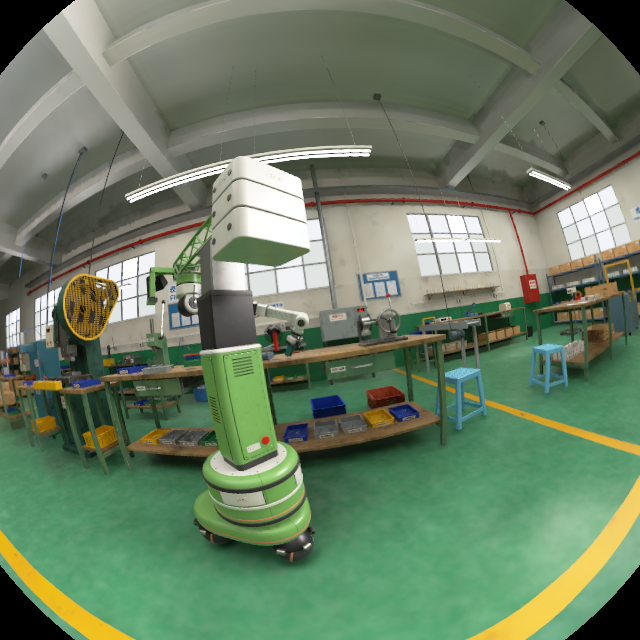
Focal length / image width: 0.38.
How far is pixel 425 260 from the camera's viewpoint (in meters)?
5.22

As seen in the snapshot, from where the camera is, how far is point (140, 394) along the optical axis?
135.1cm

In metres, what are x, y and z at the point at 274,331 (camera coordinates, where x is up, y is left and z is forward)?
(-0.221, 0.873, 4.605)

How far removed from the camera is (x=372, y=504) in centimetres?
100.5

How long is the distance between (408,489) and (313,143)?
5669 mm

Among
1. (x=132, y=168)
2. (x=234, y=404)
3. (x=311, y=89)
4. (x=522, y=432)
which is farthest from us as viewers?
(x=132, y=168)

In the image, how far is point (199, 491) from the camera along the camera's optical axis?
1.19m

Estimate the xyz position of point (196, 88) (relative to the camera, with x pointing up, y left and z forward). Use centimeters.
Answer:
(360.1, 192.1, 218.0)

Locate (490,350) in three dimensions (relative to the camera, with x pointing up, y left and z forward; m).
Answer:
(-0.680, -3.804, 4.468)

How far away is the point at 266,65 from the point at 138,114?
199.9 centimetres

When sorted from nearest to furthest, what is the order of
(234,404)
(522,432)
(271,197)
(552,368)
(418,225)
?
1. (271,197)
2. (234,404)
3. (522,432)
4. (552,368)
5. (418,225)

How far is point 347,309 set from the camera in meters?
4.31

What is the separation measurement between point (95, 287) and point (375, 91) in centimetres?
504.1

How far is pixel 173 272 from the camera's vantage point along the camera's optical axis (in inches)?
43.45

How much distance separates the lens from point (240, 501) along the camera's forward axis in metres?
0.62

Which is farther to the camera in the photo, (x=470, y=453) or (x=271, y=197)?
(x=470, y=453)

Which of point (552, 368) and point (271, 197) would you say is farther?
point (552, 368)

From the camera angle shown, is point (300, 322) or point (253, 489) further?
point (300, 322)

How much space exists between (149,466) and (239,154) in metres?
5.48

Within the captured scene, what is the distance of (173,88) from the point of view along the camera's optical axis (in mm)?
2001

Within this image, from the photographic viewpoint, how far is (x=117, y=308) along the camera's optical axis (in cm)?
477.4

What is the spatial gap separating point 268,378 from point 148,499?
1.39 meters

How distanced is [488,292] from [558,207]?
14.013 feet
